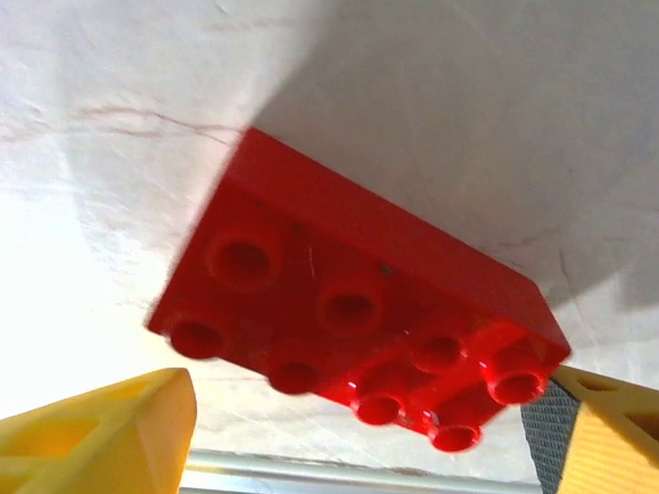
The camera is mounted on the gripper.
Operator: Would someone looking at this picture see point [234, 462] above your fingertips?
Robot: no
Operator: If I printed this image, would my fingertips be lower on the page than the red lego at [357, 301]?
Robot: yes
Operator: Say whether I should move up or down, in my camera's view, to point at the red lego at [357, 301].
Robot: up
